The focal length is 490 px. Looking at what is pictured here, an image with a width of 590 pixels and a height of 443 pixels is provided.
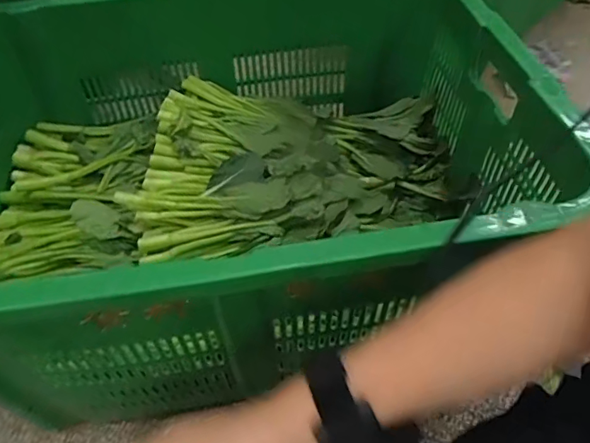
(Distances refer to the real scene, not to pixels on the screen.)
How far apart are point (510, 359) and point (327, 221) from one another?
1.139 ft

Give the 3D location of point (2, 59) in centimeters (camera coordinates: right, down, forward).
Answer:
(-41.4, -23.0, 69.2)

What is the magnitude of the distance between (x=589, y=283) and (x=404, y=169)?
0.469 meters

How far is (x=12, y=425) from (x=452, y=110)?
2.374ft

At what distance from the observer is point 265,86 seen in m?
0.779

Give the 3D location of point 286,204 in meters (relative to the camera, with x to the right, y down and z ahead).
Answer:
(-0.011, -0.021, 0.603)

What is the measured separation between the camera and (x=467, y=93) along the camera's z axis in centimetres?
63.1

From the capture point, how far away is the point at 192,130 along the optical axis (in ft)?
2.187

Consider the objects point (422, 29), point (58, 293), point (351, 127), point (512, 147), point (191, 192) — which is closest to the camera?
point (58, 293)

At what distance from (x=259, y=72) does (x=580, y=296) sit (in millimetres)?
598

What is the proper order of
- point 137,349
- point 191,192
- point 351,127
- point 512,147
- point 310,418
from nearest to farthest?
1. point 310,418
2. point 137,349
3. point 512,147
4. point 191,192
5. point 351,127

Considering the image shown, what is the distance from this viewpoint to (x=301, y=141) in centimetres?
69.2

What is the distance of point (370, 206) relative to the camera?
0.677m

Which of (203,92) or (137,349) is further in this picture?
(203,92)

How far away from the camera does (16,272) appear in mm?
574

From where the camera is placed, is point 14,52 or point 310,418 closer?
point 310,418

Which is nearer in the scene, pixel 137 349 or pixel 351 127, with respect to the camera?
pixel 137 349

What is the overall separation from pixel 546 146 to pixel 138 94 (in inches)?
23.66

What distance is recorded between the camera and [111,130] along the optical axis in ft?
2.455

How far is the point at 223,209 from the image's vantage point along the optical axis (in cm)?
59.8

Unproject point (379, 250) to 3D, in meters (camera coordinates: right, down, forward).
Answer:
(0.063, 0.022, 0.364)

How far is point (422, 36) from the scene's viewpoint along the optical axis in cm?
69.2

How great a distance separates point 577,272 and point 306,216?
1.178 ft
